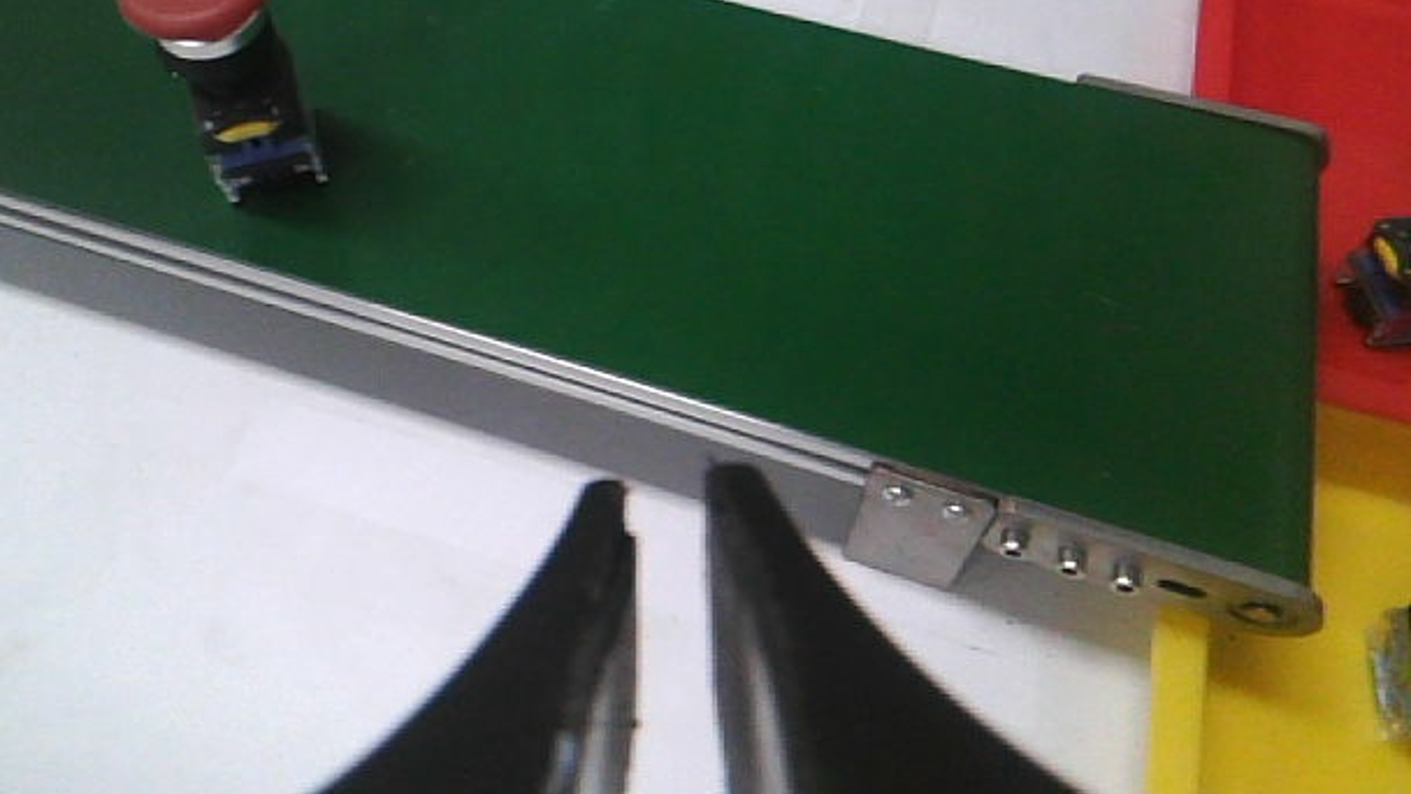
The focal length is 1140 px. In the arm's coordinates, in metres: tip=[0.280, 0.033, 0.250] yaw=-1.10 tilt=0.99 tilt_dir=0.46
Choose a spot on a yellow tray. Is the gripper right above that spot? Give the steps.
Yellow tray: pixel (1263, 741)
Where the gripper would land: below the picture
Error right in the picture ≈ 0.165 m
Error up in the picture ≈ 0.035 m
Picture right, in the arm's axes = (cos(yaw), sin(yaw)) = (cos(-1.10), sin(-1.10)) = (0.454, -0.891)
Picture up, in the arm's axes = (-sin(yaw), cos(yaw)) = (0.891, 0.454)
Move = error right × picture right + error up × picture up = 0.165 × (0.454, -0.891) + 0.035 × (0.891, 0.454) = (0.106, -0.131) m
Target = tip + move = (0.280, 0.033) + (0.106, -0.131) = (0.386, -0.098) m
Length of the move = √(0.106² + (-0.131)²) = 0.169 m
Lined up (within 0.02 m)? 0.169 ≥ 0.02, so no
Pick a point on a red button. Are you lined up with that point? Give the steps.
Red button: pixel (214, 54)
Where the gripper would land: below the picture
Error right in the picture ≈ -0.116 m
Error up in the picture ≈ 0.168 m
Picture right, in the arm's axes = (cos(yaw), sin(yaw)) = (cos(-1.10), sin(-1.10)) = (0.454, -0.891)
Picture up, in the arm's axes = (-sin(yaw), cos(yaw)) = (0.891, 0.454)
Move = error right × picture right + error up × picture up = -0.116 × (0.454, -0.891) + 0.168 × (0.891, 0.454) = (0.097, 0.180) m
Target = tip + move = (0.280, 0.033) + (0.097, 0.180) = (0.377, 0.213) m
Length of the move = √(0.097² + 0.180²) = 0.204 m
Lined up (within 0.02 m)? 0.204 ≥ 0.02, so no
